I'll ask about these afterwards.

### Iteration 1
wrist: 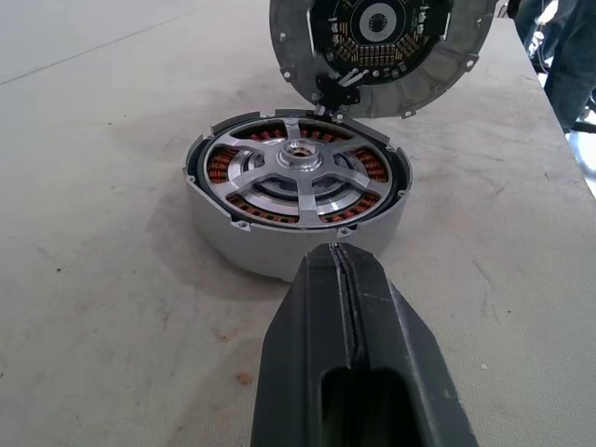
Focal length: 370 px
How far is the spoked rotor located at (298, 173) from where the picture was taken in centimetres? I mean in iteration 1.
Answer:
15.9 cm

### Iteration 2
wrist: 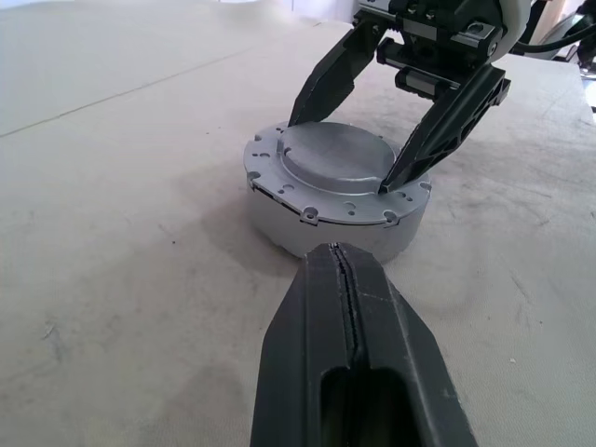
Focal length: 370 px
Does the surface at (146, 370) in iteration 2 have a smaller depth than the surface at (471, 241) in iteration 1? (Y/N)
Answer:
Y
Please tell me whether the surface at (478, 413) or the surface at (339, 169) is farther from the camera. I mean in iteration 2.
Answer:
the surface at (339, 169)
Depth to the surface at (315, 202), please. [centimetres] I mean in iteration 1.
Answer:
14.8 cm
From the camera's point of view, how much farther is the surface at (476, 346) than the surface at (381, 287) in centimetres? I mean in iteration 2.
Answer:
7.3 cm
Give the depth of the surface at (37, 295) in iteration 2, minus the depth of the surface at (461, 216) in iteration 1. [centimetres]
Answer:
-3.9 cm
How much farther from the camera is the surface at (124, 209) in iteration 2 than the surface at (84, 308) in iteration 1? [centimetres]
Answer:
5.8 cm
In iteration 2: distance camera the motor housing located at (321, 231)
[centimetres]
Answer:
15.8 cm
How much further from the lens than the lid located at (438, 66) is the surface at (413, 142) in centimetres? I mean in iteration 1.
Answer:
7.0 cm
